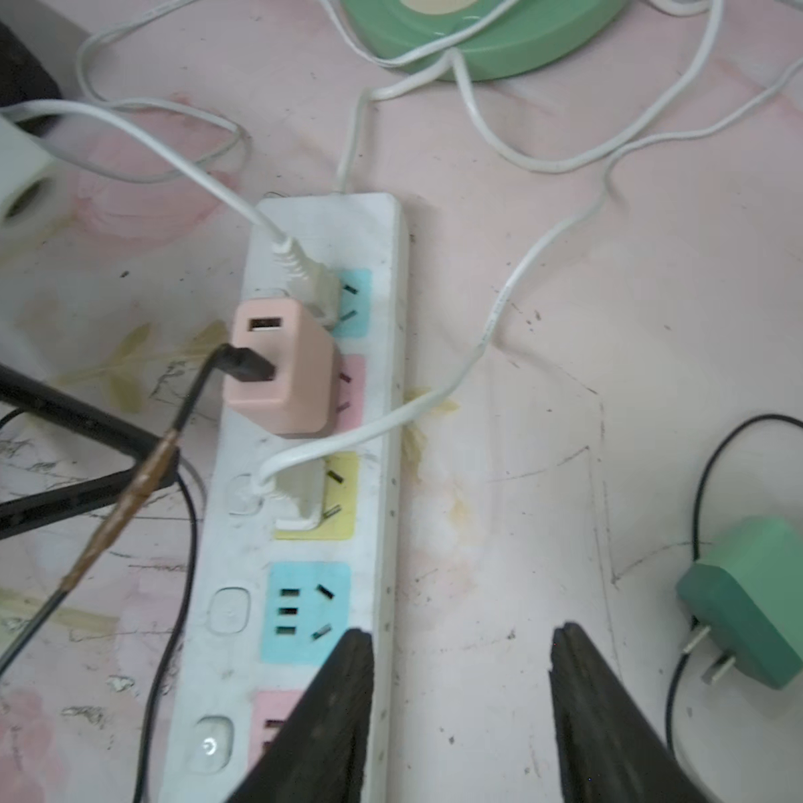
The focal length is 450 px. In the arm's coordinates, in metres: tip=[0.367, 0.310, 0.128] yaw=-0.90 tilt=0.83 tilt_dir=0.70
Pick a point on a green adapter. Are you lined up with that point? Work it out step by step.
Green adapter: at (767, 602)
Spot straight below the gripper: (468, 616)
Offset right in the image ≈ 0.110 m
Offset up in the image ≈ 0.007 m
Image right, in the arm's axes = (cos(yaw), sin(yaw)) = (cos(-0.90), sin(-0.90)) = (0.622, -0.783)
Image up, in the arm's axes = (-sin(yaw), cos(yaw)) = (0.783, 0.622)
Move = offset right * image right + offset up * image up = 0.110 * (0.622, -0.783) + 0.007 * (0.783, 0.622) = (0.074, -0.082) m
Goal = tip + move = (0.367, 0.310) + (0.074, -0.082) = (0.441, 0.228) m
Distance to move = sqrt(0.074^2 + (-0.082)^2) = 0.110 m
Lined up (within 0.02 m)? 0.110 >= 0.02, so no
